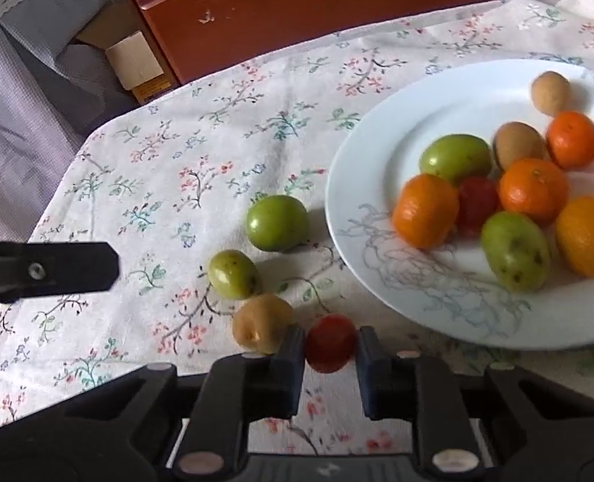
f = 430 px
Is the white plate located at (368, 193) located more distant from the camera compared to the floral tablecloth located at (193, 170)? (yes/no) no
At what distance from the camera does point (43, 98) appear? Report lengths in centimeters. Roughly 49.2 cm.
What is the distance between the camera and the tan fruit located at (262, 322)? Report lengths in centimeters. 18.0 cm or so.
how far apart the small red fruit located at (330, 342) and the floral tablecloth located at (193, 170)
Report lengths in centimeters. 22.7 cm or so.
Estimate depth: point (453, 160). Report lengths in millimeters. Around 192 mm.
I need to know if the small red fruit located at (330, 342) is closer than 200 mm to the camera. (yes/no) yes
